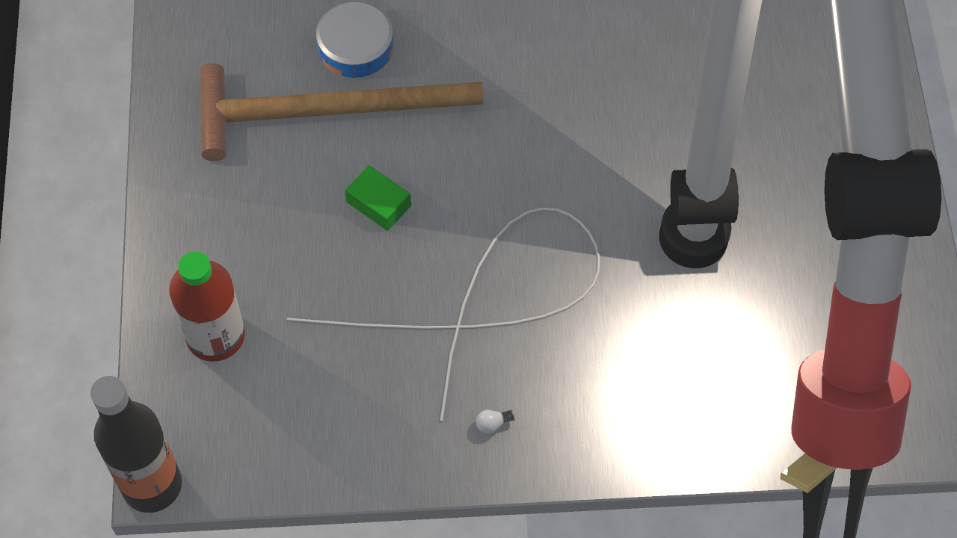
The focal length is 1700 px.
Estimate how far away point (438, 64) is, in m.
1.90
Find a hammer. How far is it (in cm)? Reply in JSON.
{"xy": [313, 104], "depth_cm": 184.9}
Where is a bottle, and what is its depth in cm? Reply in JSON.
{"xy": [206, 308], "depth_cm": 163.5}
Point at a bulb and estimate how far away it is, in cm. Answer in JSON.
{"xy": [493, 420], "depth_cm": 168.3}
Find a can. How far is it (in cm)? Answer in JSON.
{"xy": [354, 39], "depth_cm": 187.5}
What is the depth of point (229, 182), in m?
1.83
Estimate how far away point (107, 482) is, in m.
2.38
